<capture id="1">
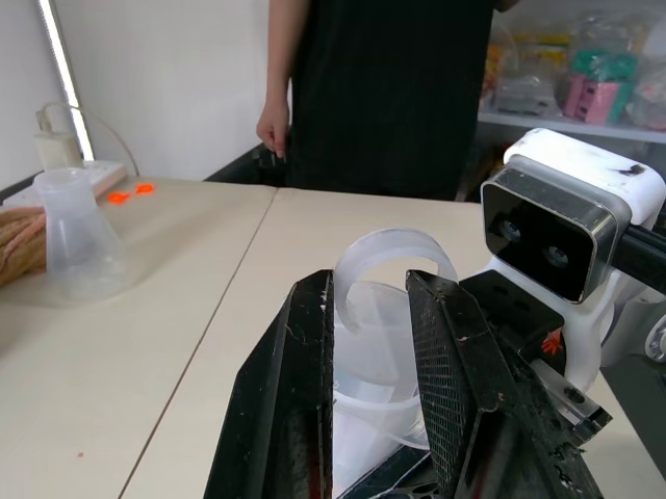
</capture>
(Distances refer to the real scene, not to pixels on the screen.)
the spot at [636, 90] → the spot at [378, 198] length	42 in
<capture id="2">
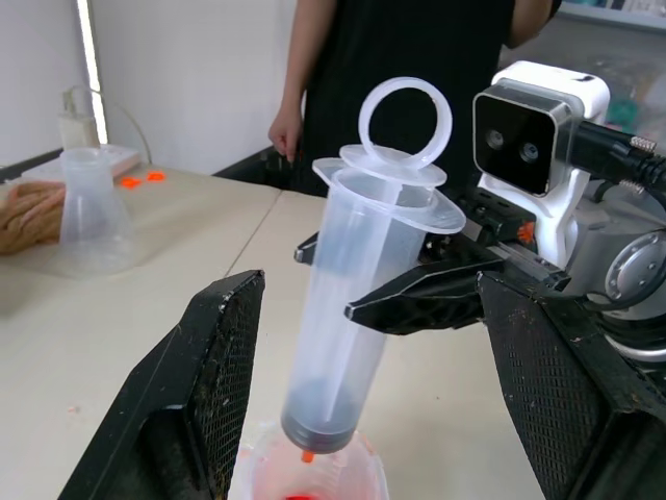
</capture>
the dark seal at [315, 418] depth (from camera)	7 in
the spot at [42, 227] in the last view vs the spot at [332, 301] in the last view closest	the spot at [332, 301] in the last view
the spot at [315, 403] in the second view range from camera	7 in
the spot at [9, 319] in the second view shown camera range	15 in
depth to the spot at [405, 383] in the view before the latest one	5 in
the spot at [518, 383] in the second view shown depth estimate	3 in
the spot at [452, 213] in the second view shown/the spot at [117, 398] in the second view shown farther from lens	the spot at [452, 213] in the second view shown
